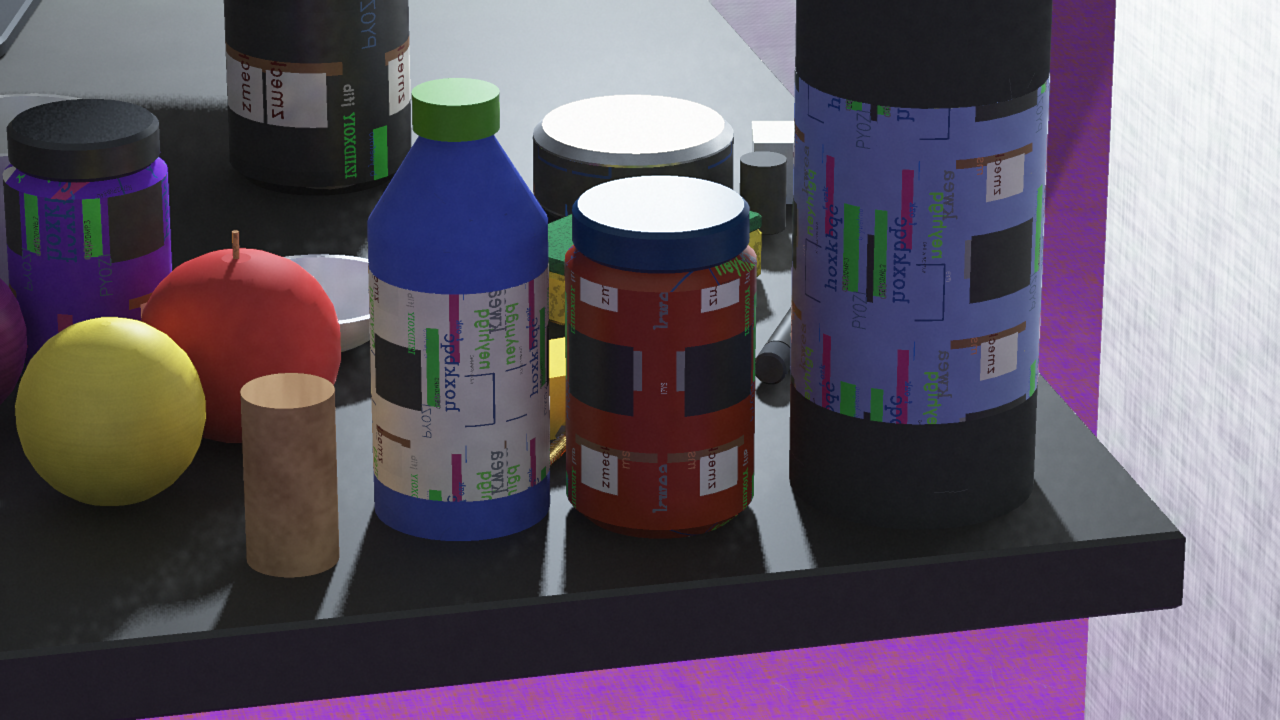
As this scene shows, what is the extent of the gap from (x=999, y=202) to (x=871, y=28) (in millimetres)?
77

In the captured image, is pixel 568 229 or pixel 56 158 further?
pixel 568 229

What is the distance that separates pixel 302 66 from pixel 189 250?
0.096 m

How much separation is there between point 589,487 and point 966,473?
132 mm

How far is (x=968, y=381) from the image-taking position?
1.446 metres

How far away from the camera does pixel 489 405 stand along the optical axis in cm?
143.8

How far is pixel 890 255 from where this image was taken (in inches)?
56.21

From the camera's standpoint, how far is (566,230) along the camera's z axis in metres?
1.667

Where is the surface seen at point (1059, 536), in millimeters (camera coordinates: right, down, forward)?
(146, 62, 1459)

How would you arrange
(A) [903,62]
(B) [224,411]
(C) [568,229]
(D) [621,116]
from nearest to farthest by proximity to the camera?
(A) [903,62], (B) [224,411], (C) [568,229], (D) [621,116]

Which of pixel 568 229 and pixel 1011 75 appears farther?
pixel 568 229

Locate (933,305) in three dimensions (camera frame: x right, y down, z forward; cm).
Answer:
(10.1, -1.9, 143.3)

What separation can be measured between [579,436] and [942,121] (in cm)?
16.9

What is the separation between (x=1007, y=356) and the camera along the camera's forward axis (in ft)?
4.765

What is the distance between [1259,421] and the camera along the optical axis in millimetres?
2229

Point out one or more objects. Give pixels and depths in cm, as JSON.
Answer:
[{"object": "bottle", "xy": [459, 328], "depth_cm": 142.5}, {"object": "ball", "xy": [110, 411], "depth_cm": 144.3}]

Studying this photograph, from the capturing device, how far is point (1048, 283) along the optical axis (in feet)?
13.646

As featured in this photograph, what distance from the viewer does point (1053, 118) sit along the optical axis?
463.7 cm
